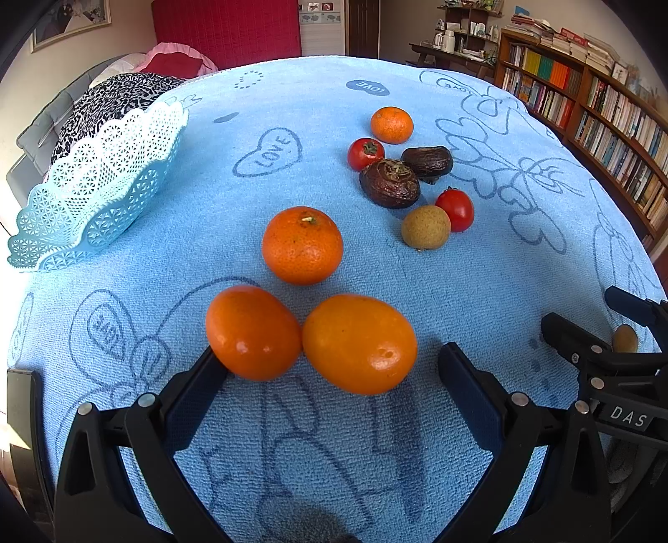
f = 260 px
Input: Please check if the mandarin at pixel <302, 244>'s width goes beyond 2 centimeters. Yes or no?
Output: yes
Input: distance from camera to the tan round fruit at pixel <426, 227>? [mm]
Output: 128
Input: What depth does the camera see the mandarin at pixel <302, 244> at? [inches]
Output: 4.3
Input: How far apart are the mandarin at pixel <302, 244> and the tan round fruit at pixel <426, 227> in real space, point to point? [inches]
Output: 2.6
